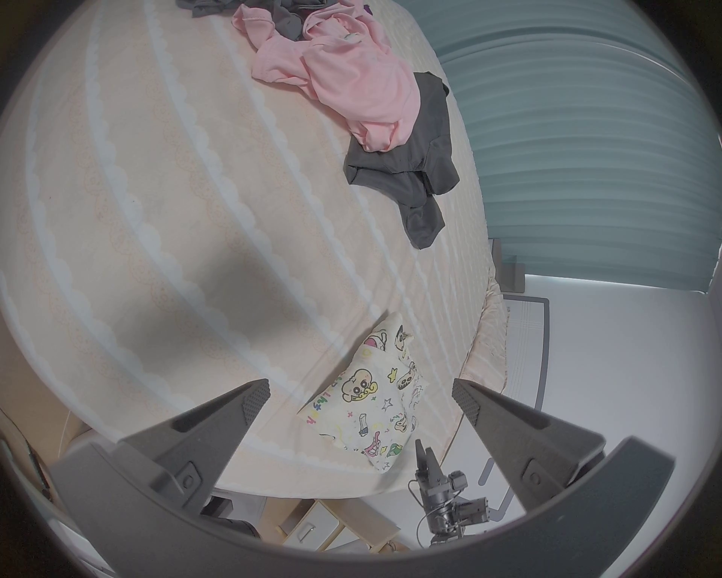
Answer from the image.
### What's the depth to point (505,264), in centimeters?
150.7 cm.

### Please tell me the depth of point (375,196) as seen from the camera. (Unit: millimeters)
282 mm.

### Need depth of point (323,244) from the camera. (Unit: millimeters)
222 mm.

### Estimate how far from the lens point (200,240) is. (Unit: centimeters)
12.9 cm.

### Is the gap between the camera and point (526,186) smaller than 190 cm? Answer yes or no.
Yes.

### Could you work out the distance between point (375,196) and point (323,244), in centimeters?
12.7 cm.

